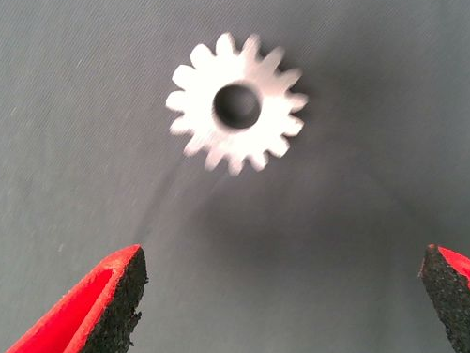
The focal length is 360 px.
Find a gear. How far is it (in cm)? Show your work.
Position in the image: (243, 68)
Opposite edges: (179, 66), (284, 135)
Size in pixels = √((284 - 179)² + (135 - 66)²) = 126 px
Physical size ≈ 3.8 cm
Distance from the camera = focal length · physical size / size in pixels = 360 · 3.8 / 126 = 10.9 cm
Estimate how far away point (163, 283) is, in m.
0.156
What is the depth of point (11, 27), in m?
0.121
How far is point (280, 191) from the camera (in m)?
0.146
